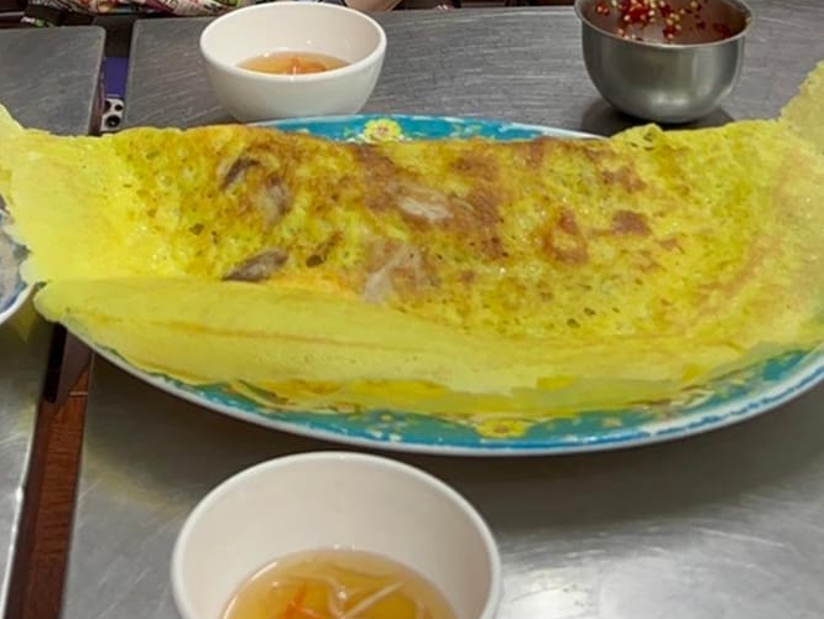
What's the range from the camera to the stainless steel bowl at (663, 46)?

Looks like 980 mm.

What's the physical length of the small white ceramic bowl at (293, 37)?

My estimate is 97 mm.

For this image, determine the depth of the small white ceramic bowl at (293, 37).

I'd say 1034 mm.

